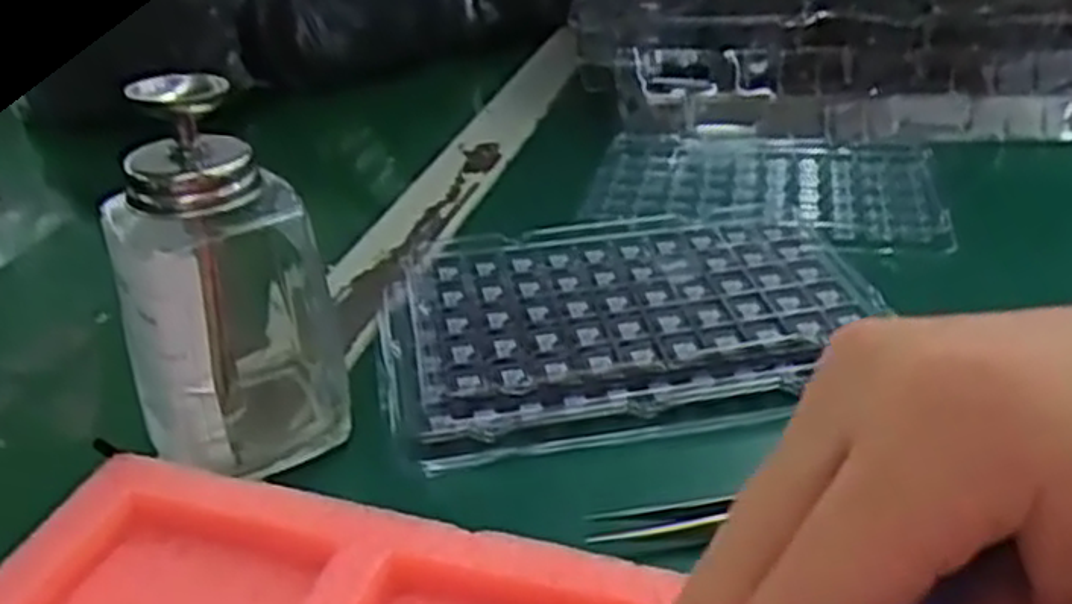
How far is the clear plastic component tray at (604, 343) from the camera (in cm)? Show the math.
Endpoints: (380, 382), (888, 305)
Actual size ≈ 19.5 cm
Size in the image = √((888 − 380)² + (382 − 305)²) = 514 px
Focal length ≈ 1040 px
Depth = focal length × actual size / size in the image = 1040 × 19.5 / 514 = 39.5 cm
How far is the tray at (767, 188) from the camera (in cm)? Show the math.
Endpoints: (586, 190), (950, 211)
Actual size ≈ 17.6 cm
Size in the image = √((950 − 586)² + (211 − 190)²) = 365 px
Depth = focal length × actual size / size in the image = 1040 × 17.6 / 365 = 50.1 cm
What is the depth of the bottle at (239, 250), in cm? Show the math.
Endpoints: (170, 73), (260, 479)
Actual size ≈ 13.1 cm
Size in the image = √((260 − 170)² + (479 − 73)²) = 416 px
Depth = focal length × actual size / size in the image = 1040 × 13.1 / 416 = 32.8 cm
